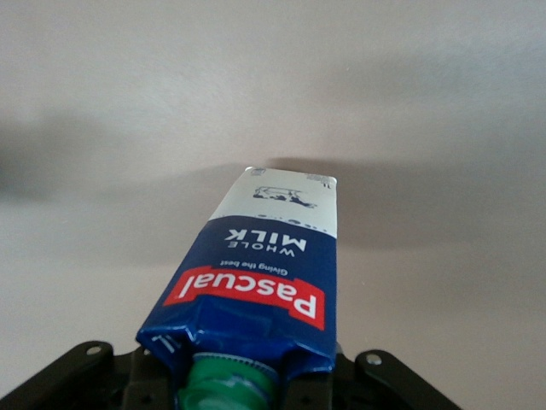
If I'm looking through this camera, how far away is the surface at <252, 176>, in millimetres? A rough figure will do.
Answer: 193 mm
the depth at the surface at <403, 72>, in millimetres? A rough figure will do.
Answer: 279 mm
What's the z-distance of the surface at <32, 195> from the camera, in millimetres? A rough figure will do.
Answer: 346 mm
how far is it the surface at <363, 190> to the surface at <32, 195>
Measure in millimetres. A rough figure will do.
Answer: 341 mm
